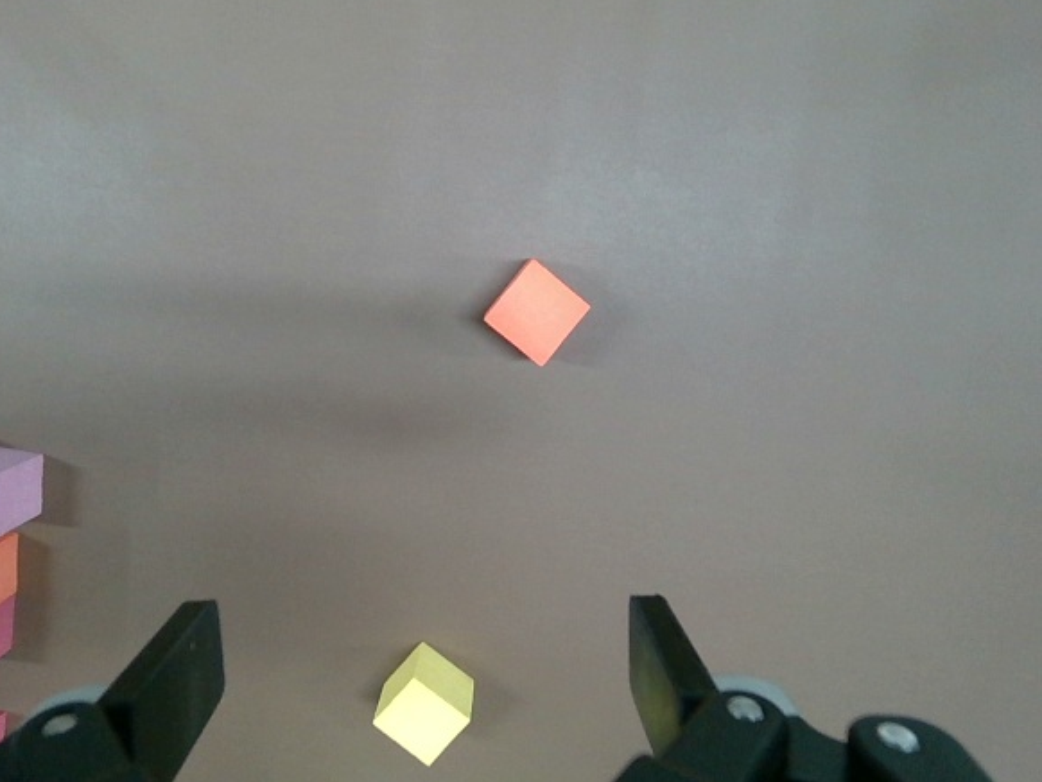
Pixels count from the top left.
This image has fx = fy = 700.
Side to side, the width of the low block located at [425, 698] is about 8.0 cm.
